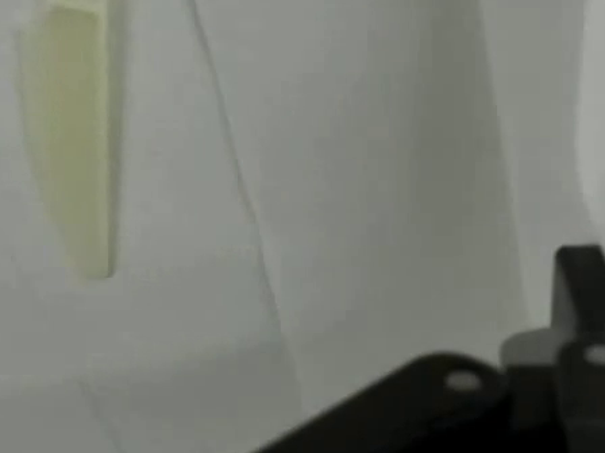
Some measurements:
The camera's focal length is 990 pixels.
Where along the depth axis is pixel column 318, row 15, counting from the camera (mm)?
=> 194 millimeters
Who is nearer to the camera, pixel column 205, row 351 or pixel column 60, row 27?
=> pixel column 60, row 27
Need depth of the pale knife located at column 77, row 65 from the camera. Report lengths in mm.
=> 207 millimeters
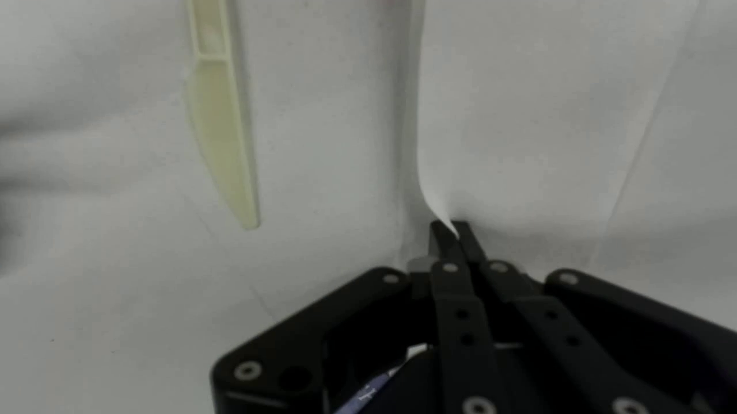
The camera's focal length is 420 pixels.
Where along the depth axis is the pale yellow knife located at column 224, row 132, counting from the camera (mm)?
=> 151 millimeters
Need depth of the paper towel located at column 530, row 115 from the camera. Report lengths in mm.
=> 145 millimeters
